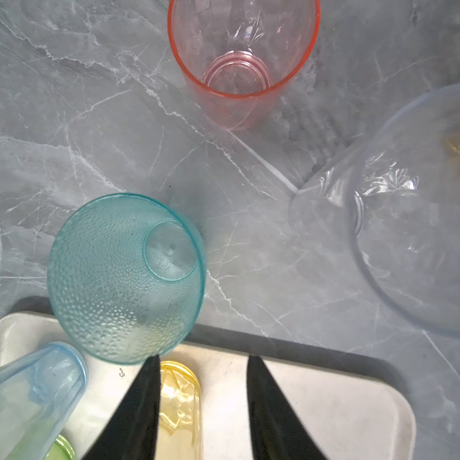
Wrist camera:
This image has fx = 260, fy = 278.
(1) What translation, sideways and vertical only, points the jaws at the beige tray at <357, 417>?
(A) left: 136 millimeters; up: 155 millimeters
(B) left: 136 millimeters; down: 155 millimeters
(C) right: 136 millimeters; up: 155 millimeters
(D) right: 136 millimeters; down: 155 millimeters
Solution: D
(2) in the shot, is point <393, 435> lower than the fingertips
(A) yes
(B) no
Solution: A
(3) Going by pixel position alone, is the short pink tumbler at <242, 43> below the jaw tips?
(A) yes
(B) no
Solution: B
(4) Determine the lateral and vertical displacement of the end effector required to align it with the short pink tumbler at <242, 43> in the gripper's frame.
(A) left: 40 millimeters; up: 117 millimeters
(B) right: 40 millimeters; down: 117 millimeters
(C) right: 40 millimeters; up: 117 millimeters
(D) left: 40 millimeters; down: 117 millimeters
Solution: C
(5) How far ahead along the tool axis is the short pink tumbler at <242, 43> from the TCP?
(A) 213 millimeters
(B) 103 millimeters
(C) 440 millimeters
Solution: A
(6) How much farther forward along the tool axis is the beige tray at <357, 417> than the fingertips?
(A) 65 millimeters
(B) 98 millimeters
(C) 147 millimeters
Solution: A
